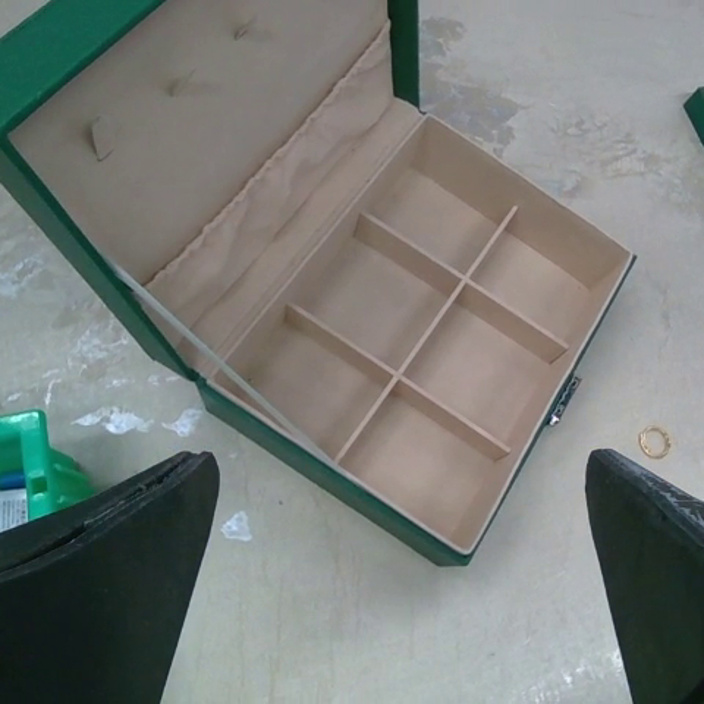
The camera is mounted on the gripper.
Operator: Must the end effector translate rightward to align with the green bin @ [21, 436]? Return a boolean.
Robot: false
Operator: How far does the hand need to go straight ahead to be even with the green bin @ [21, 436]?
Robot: That'd be 8.1 cm.
